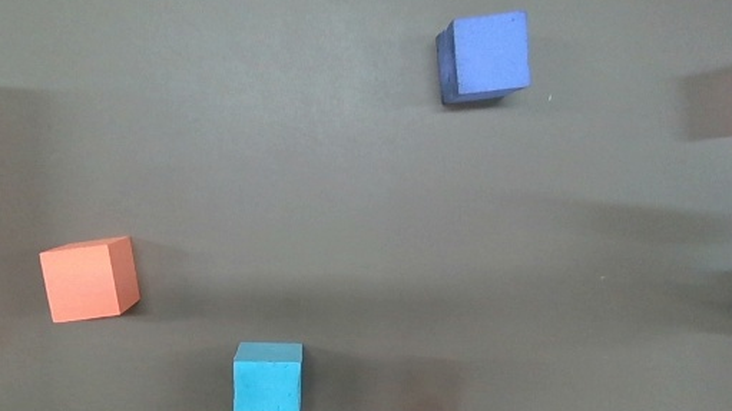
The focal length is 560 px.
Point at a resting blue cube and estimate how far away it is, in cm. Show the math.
Location: (483, 50)
Edge pixels: (439, 62), (527, 53)
Size in pixels = √((527 − 439)² + (62 − 53)²) = 88 px
True size ≈ 7.2 cm
Distance from the camera = focal length × true size / size in pixels = 560 × 7.2 / 88 = 45.8 cm
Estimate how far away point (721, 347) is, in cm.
55.0
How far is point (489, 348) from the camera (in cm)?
54.9
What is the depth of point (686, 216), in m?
0.526
